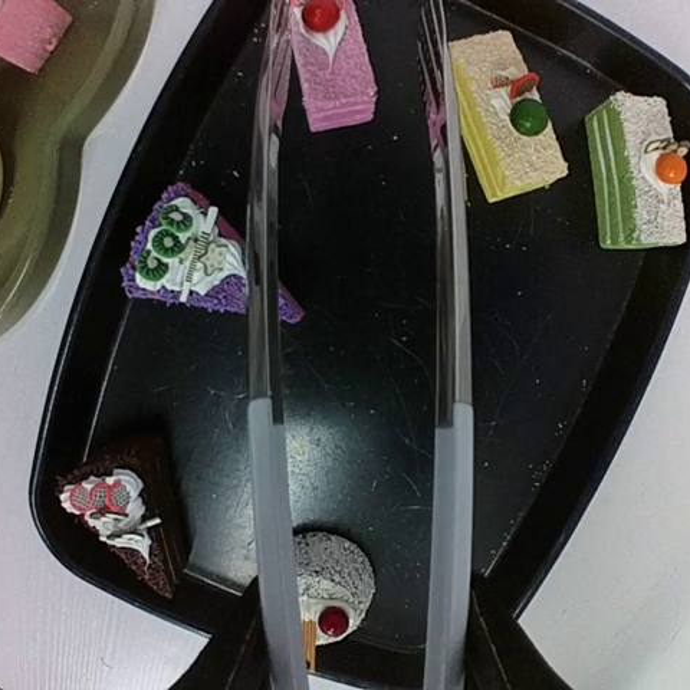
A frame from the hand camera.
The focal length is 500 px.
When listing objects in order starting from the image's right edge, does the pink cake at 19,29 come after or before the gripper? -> After
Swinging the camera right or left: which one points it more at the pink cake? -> Left
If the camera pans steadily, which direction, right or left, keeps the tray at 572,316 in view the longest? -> Right
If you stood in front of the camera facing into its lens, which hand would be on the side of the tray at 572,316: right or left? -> Left
